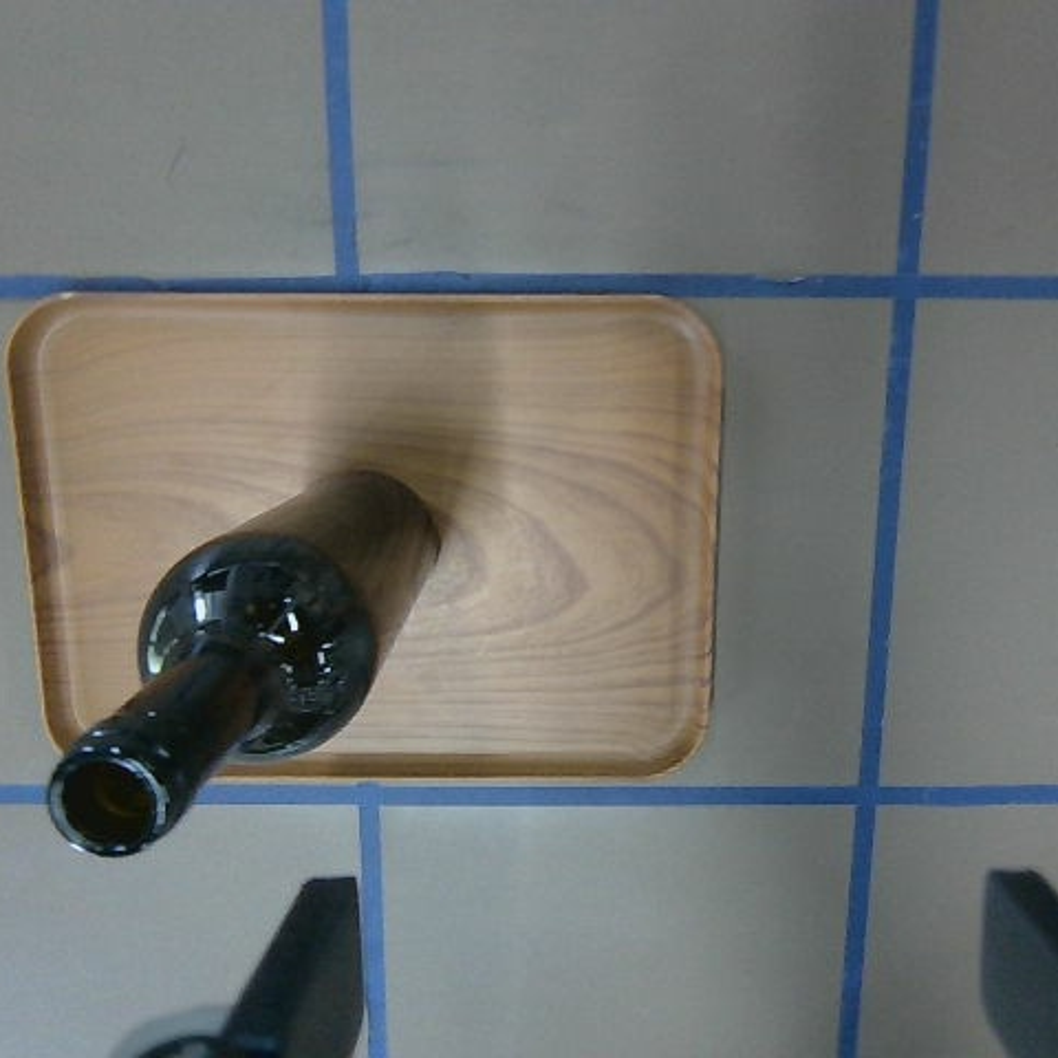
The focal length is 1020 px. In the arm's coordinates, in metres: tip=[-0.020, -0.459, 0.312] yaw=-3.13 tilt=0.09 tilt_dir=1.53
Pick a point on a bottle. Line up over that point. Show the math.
Bottle: at (267, 629)
Where the gripper would land: (616, 529)
Error right in the image ≈ -0.102 m
Error up in the image ≈ 0.006 m (measured parallel to the ground, though from here the point appears below the landing spot)
Image right, in the arm's axes = (cos(yaw), sin(yaw)) = (cos(-3.13), sin(-3.13)) = (-1.000, -0.012)
Image up, in the arm's axes = (-sin(yaw), cos(yaw)) = (0.012, -1.000)
Move = error right · image right + error up · image up = -0.102 · (-1.000, -0.012) + 0.006 · (0.012, -1.000) = (0.102, -0.005) m
New position = tip + move = (-0.020, -0.459) + (0.102, -0.005) = (0.082, -0.464) m
Distance to move = √(0.102² + (-0.005)²) = 0.102 m
Lined up to begin with (within 0.02 m)? 0.102 ≥ 0.02, so no
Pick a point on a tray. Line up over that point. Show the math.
Tray: at (552, 424)
Where the gripper would land: (616, 529)
Error right in the image ≈ -0.027 m
Error up in the image ≈ 0.048 m
Image right, in the arm's axes = (cos(yaw), sin(yaw)) = (cos(-3.13), sin(-3.13)) = (-1.000, -0.012)
Image up, in the arm's axes = (-sin(yaw), cos(yaw)) = (0.012, -1.000)
Move = error right · image right + error up · image up = -0.027 · (-1.000, -0.012) + 0.048 · (0.012, -1.000) = (0.028, -0.048) m
New position = tip + move = (-0.020, -0.459) + (0.028, -0.048) = (0.008, -0.507) m
Distance to move = √(0.028² + (-0.048)²) = 0.056 m
Lined up to begin with (within 0.02 m)? 0.056 ≥ 0.02, so no
